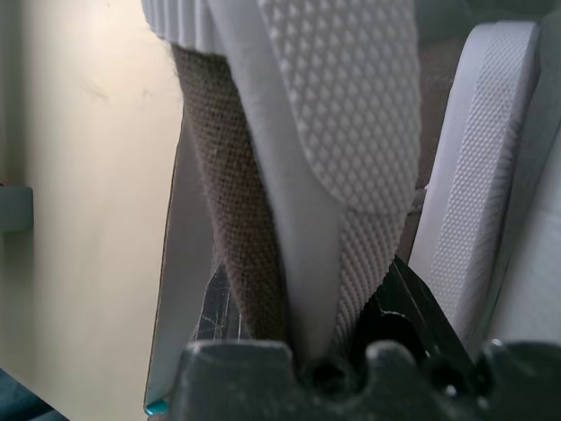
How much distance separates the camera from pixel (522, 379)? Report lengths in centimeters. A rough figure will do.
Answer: 5
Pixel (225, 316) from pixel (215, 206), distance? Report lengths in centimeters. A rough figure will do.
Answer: 2
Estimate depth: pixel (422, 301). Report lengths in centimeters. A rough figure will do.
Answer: 7
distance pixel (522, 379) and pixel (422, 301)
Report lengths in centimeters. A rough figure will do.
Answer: 2
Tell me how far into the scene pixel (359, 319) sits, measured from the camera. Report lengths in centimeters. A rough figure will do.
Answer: 7
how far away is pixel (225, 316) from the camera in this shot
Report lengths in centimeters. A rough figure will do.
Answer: 6
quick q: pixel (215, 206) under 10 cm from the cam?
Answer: Yep
